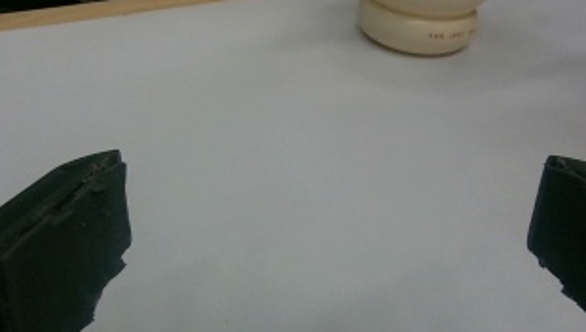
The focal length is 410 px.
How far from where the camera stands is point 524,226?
20.5 cm

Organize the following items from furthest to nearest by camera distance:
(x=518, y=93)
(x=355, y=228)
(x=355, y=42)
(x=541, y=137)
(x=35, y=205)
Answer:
(x=355, y=42)
(x=518, y=93)
(x=541, y=137)
(x=355, y=228)
(x=35, y=205)

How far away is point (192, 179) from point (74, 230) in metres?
0.15

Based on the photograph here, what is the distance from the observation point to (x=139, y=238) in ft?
0.62

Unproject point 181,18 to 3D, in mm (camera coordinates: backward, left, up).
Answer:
(-373, 103, 136)

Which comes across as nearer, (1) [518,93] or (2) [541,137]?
(2) [541,137]

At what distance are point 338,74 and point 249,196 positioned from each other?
140mm

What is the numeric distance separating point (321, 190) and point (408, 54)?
18.2 centimetres

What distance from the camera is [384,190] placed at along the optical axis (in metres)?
0.22

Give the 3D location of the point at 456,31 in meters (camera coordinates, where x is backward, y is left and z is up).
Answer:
(-0.323, -0.129, 0.107)

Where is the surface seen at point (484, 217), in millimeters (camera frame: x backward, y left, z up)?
(-209, -97, -26)

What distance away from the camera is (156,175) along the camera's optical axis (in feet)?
0.72

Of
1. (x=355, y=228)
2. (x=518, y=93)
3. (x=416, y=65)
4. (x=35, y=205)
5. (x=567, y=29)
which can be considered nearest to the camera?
(x=35, y=205)

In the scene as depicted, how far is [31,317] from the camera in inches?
2.46

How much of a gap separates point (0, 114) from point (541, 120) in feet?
1.15

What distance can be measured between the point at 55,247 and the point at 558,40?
0.44 meters

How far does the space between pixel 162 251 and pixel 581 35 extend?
42.5 cm

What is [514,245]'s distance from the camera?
196 mm

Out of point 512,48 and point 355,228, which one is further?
point 512,48

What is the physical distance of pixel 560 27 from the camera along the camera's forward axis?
15.75 inches

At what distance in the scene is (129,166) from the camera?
222mm

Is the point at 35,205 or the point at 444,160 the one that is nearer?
the point at 35,205

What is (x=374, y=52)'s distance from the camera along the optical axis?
1.113 feet
